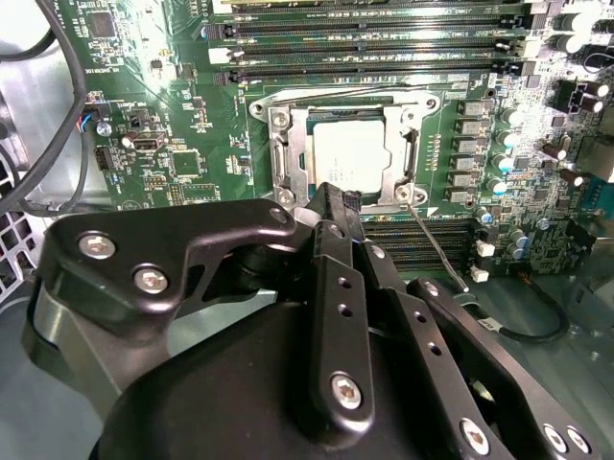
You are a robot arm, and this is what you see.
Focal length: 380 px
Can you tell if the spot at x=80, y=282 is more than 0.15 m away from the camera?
No.
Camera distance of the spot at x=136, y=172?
22.5 cm.
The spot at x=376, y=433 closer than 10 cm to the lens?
Yes.
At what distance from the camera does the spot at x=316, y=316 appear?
7.9 cm.
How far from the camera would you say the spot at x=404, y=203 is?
23.0 cm.
